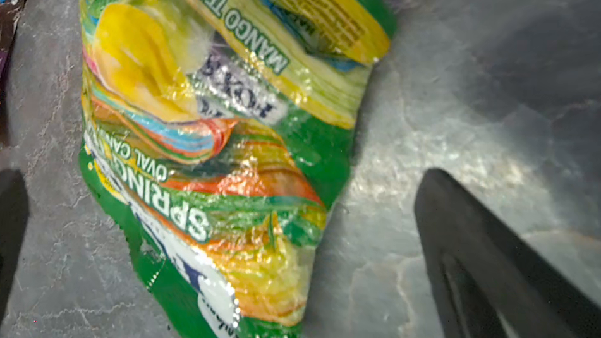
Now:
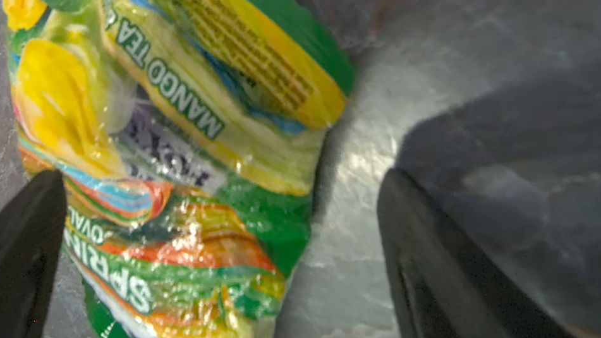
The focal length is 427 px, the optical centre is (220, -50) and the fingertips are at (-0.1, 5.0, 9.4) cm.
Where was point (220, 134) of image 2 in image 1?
[284, 70]
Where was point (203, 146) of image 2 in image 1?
[270, 80]
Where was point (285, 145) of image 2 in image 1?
[339, 79]
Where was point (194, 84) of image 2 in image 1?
[265, 29]
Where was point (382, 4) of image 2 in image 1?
out of view
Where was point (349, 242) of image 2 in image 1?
[382, 179]
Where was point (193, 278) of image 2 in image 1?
[248, 206]
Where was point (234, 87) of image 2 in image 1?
[296, 34]
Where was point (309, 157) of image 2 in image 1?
[357, 91]
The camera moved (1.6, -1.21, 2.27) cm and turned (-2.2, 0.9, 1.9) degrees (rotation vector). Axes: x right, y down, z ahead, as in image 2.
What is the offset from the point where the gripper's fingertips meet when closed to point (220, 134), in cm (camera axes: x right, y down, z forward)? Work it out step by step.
Match in image 1: (284, 70)
Lens distortion: small
Without the rotation = (284, 70) rotated by (2.2, -0.9, -1.9) degrees = (280, 50)
Disparity in y = 50 - 134 = -84 px
Pixels from centre = 50 - (-50) = 100 px
Depth = (focal length * move down - pixels from centre * move ahead) / disparity = (427 * (-1.21) - 100 * 2.27) / (-84) = (-516.67 - 227) / (-84) = -743.67 / (-84) = 8.9 cm
Right of the camera ≈ 0.0 cm
Down from the camera ≈ 3.6 cm
From the fingertips = (right, down, depth) - fingertips = (0.0, 3.6, 8.9) - (-0.1, 5.0, 9.4) = (0.1, -1.4, -0.5) cm
Is that point where the fingertips would close? maybe
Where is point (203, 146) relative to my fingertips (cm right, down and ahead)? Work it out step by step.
Match in image 1: (270, 80)
Lens distortion: small
Without the rotation = (270, 80) rotated by (2.2, -0.9, -1.9) degrees = (267, 60)
Disparity in y = 60 - 146 = -86 px
Pixels from centre = 60 - (-50) = 110 px
Depth = (focal length * move down - pixels from centre * move ahead) / disparity = (427 * (-1.21) - 110 * 2.27) / (-86) = (-516.67 - 249.7) / (-86) = -766.37 / (-86) = 8.9 cm
Right of the camera ≈ -0.3 cm
Down from the camera ≈ 3.8 cm
From the fingertips = (right, down, depth) - fingertips = (-0.3, 3.8, 8.9) - (-0.1, 5.0, 9.4) = (-0.2, -1.2, -0.5) cm
Is that point where the fingertips would close? maybe
